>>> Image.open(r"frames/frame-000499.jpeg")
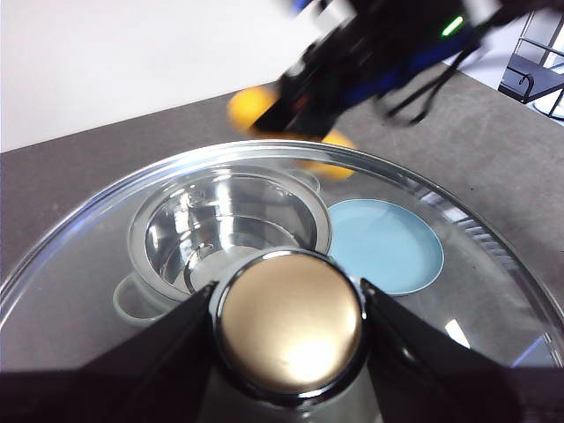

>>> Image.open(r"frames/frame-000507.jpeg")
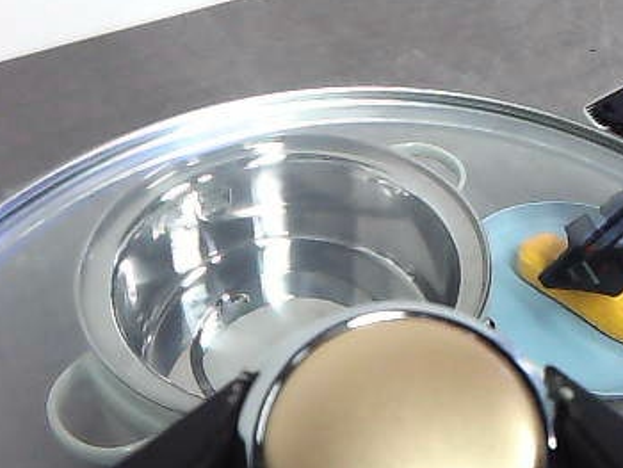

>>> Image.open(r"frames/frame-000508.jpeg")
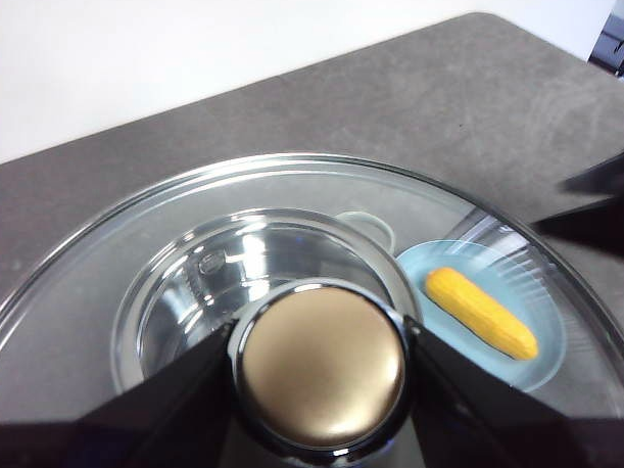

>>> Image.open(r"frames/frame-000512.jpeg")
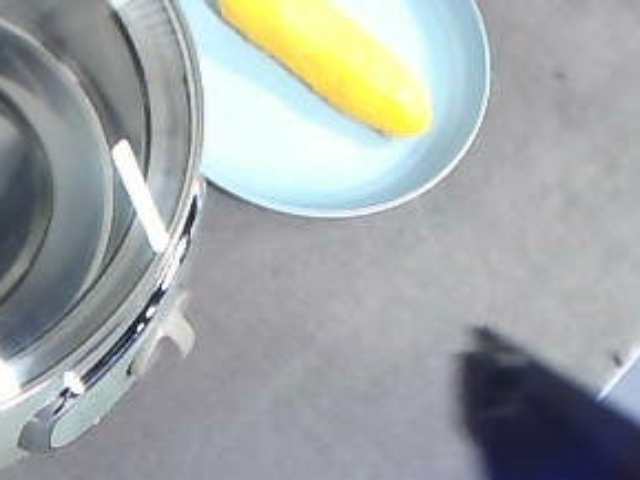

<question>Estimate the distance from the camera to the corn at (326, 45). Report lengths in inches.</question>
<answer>20.1 inches or so.</answer>
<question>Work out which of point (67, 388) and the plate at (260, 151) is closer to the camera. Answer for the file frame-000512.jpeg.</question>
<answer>Point (67, 388), I think.</answer>
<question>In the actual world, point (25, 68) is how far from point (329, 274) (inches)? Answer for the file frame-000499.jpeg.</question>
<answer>It comes to 31.6 inches.</answer>
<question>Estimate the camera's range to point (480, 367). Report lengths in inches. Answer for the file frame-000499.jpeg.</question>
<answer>That's 3.0 inches.</answer>
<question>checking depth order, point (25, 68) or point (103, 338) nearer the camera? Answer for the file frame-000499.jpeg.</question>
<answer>Looks like point (103, 338).</answer>
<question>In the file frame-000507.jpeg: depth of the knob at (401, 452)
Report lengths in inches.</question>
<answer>It's roughly 3.8 inches from the lens.</answer>
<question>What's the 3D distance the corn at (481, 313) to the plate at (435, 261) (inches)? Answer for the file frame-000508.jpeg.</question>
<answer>I'd say 3.7 inches.</answer>
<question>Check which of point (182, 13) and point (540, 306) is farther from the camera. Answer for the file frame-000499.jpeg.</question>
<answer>point (182, 13)</answer>
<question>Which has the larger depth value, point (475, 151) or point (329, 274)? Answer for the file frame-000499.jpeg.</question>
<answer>Point (475, 151), I'd say.</answer>
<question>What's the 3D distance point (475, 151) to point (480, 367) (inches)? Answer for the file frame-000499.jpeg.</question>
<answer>Somewhere around 33.1 inches.</answer>
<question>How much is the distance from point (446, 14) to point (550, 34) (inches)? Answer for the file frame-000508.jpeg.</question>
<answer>That's roughly 18.9 inches.</answer>
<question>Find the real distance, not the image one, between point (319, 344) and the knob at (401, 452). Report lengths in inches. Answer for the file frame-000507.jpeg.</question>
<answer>Best guess: 0.7 inches.</answer>
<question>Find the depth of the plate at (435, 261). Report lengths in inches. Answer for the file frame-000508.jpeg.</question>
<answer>The plate at (435, 261) sits about 22.3 inches away.</answer>
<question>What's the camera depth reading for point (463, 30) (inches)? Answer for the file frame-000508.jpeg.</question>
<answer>Roughly 38.7 inches from the viewpoint.</answer>
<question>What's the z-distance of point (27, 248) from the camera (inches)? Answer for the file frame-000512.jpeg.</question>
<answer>Estimated at 17.4 inches.</answer>
